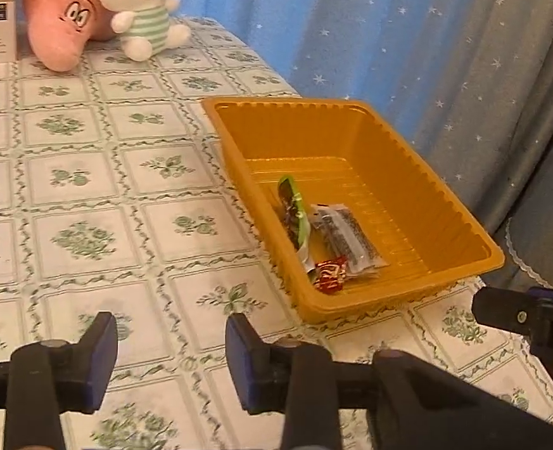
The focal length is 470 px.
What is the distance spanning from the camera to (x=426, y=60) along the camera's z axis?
3.679 feet

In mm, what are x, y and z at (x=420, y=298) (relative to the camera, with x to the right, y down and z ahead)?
(138, 69, 431)

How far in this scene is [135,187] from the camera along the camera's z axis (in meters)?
0.443

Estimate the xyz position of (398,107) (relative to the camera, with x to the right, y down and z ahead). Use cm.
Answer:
(33.4, -30.6, 121.9)

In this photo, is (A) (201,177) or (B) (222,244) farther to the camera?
(A) (201,177)

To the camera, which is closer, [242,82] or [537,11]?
[242,82]

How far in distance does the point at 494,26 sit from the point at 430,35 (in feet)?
0.600

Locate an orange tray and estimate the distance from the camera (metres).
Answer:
(432, 187), 0.470 metres

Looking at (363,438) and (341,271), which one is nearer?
(363,438)

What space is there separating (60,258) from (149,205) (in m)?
0.104

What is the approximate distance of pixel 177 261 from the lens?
389mm

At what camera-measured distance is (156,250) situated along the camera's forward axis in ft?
1.288

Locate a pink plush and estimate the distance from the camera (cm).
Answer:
(58, 10), 55.6 cm

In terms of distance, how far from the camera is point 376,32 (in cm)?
97.6

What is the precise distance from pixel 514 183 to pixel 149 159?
1190 mm

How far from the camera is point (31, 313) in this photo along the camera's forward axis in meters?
0.311

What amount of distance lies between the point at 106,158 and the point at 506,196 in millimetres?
1241

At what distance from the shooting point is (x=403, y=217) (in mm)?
498

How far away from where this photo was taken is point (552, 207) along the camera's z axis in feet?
3.735
